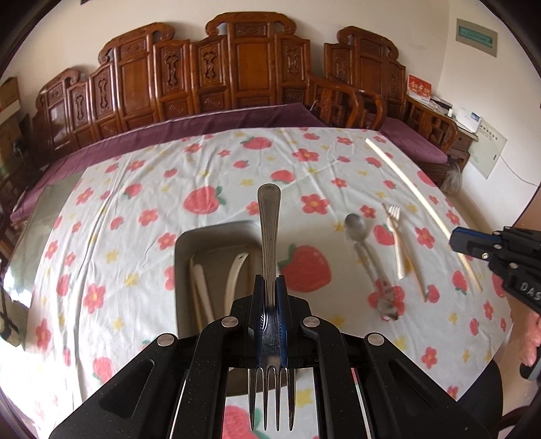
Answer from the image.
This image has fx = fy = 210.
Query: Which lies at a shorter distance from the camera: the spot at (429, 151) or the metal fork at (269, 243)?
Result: The metal fork at (269, 243)
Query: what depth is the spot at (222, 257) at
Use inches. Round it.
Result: Approximately 12 in
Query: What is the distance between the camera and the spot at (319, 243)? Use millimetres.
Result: Approximately 324 mm
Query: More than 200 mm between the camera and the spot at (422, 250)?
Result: Yes
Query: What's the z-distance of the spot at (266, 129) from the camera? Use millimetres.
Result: Approximately 588 mm
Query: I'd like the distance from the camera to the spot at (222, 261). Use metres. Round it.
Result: Approximately 0.30 m
